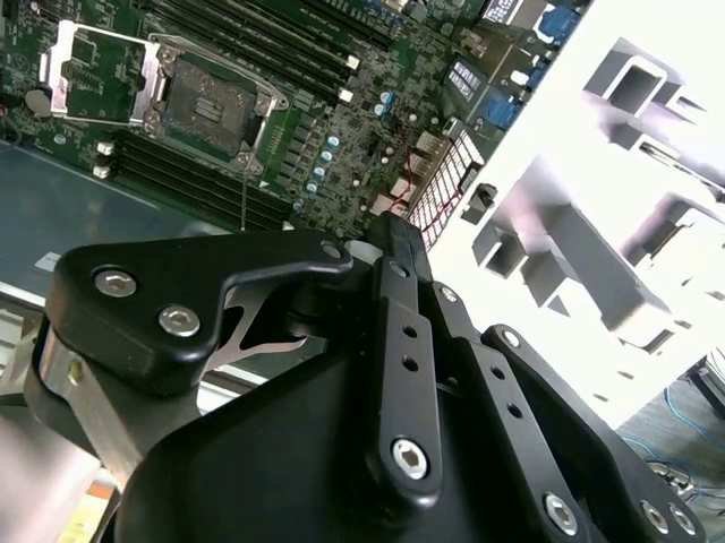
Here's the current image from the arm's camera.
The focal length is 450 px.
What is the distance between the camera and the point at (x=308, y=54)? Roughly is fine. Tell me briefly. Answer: 306 mm, roughly.
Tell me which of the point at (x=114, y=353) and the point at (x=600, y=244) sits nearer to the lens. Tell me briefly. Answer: The point at (x=114, y=353) is nearer the lens.
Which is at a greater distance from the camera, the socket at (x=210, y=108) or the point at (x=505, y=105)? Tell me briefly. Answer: The more distant is the socket at (x=210, y=108).
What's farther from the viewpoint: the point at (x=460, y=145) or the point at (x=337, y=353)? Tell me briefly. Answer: The point at (x=460, y=145), I'd say.
